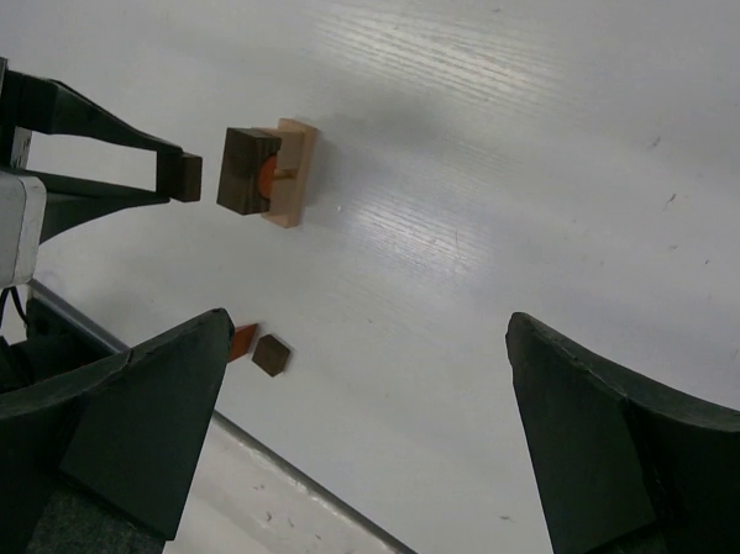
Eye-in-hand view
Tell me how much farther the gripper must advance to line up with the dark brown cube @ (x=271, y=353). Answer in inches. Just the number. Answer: 5.9
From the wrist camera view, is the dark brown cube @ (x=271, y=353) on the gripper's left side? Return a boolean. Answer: True
